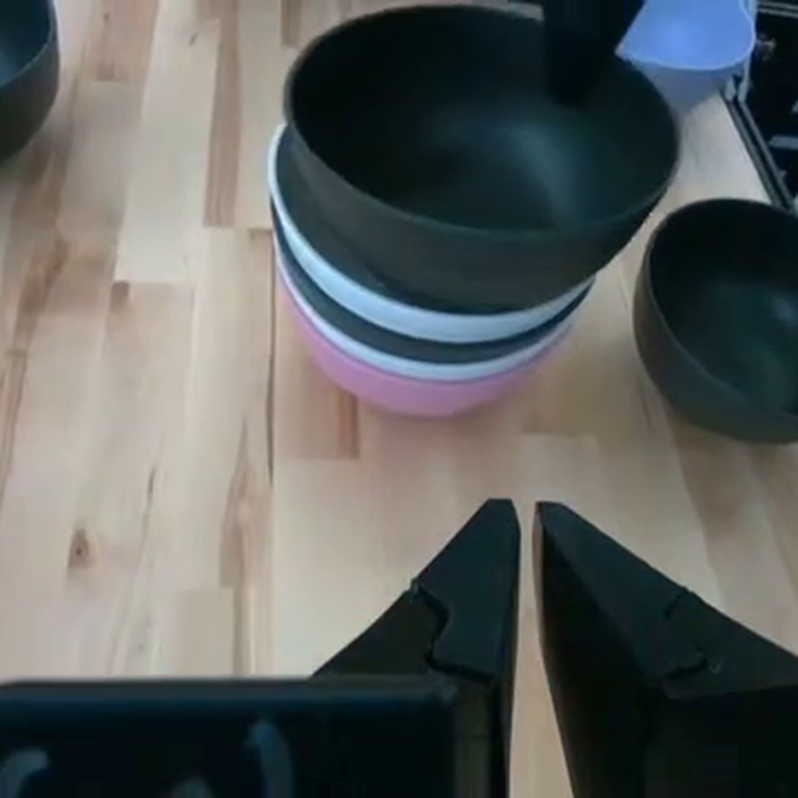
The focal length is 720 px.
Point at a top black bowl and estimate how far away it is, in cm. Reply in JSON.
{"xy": [486, 187], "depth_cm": 33.8}
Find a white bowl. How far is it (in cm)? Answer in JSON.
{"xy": [451, 329], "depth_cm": 28.3}
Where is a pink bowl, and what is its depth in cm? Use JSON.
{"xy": [413, 397], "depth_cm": 32.3}
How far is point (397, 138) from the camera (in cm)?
32.7
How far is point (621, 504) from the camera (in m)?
0.383
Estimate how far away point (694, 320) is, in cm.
43.1
